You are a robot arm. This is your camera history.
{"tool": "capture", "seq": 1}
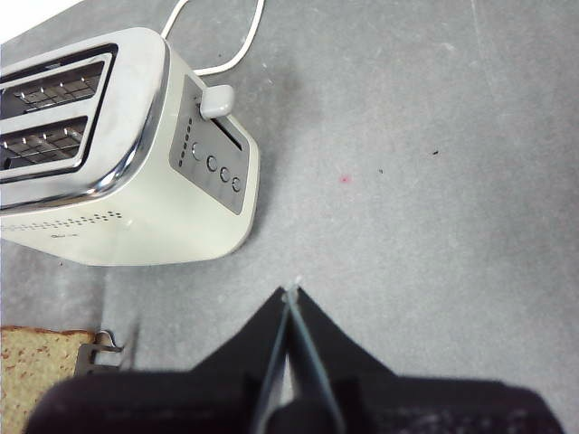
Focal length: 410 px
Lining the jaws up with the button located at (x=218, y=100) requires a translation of 6.2 cm to the left and 4.0 cm up.
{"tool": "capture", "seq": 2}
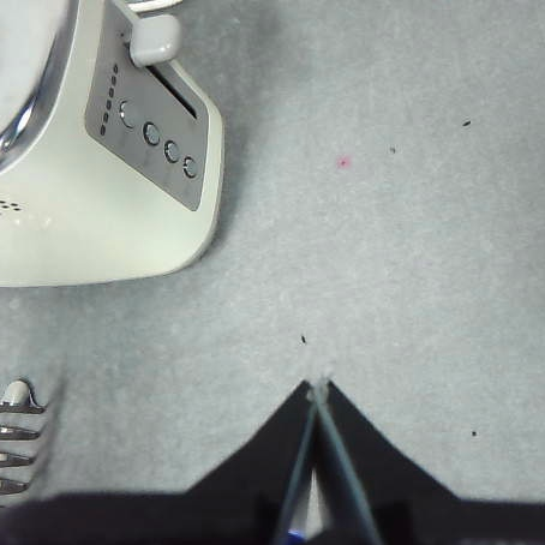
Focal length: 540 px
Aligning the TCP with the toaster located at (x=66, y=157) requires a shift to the left.
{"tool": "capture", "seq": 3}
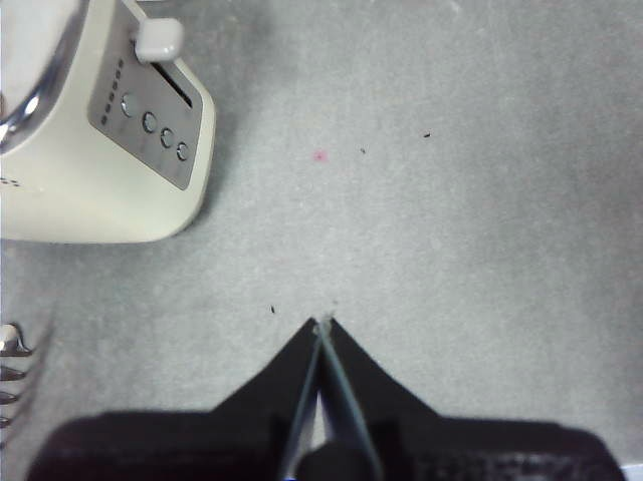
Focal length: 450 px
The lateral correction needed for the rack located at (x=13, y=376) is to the left.
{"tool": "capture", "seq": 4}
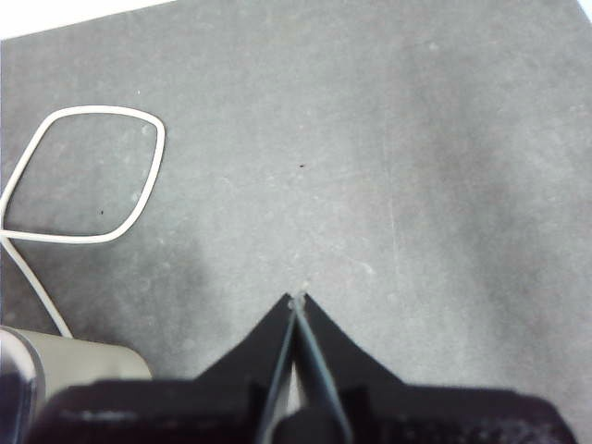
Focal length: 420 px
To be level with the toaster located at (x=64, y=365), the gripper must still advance 9.3 cm.
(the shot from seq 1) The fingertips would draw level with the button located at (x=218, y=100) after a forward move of 22.2 cm.
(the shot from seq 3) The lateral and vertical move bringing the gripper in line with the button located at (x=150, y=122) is 11.6 cm to the left and 3.6 cm up.
